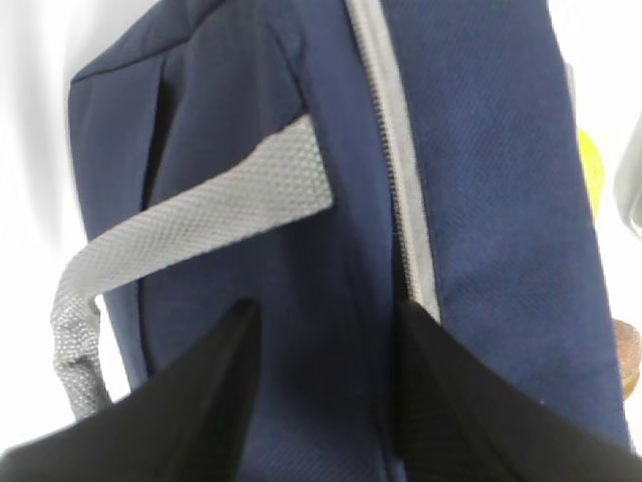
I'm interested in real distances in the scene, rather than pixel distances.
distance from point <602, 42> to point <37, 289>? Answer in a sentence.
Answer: The distance from point <602, 42> to point <37, 289> is 468mm.
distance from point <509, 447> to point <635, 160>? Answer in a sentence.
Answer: The distance from point <509, 447> to point <635, 160> is 477mm.
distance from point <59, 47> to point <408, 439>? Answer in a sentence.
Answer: The distance from point <59, 47> to point <408, 439> is 271mm.
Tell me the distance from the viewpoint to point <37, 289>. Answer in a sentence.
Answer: From where the picture was taken, point <37, 289> is about 271mm away.
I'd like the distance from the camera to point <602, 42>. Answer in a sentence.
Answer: The camera's distance to point <602, 42> comes out to 429mm.
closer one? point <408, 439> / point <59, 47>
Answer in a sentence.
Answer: In the comparison between point <408, 439> and point <59, 47>, the closer to the camera is point <408, 439>.
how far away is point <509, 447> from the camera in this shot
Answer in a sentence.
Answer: Looking through the camera, point <509, 447> is about 62mm away.
